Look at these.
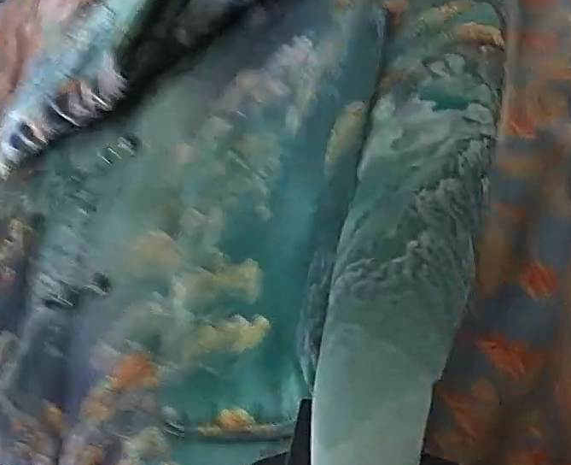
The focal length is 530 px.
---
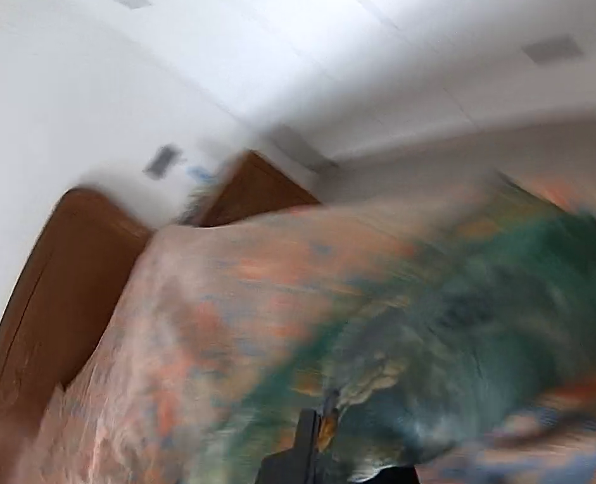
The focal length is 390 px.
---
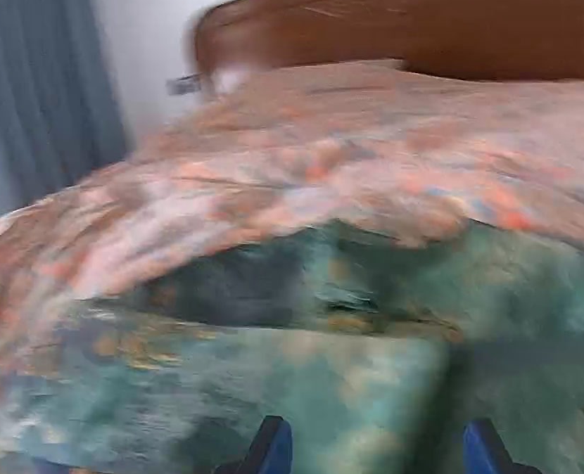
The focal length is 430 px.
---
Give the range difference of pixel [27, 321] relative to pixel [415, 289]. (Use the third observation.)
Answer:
162 millimeters
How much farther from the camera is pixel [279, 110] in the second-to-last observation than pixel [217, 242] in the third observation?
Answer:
1169 millimeters
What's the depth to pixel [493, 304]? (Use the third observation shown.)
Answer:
262 millimeters
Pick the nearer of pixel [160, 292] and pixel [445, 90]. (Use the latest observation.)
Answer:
pixel [160, 292]
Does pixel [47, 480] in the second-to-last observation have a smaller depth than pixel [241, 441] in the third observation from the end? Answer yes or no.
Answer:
no
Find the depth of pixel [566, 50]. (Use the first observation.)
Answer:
170 millimeters
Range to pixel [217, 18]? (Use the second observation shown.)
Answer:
1263 millimeters
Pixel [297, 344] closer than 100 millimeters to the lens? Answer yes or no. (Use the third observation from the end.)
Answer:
no
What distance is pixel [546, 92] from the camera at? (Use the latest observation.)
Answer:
1098 millimeters
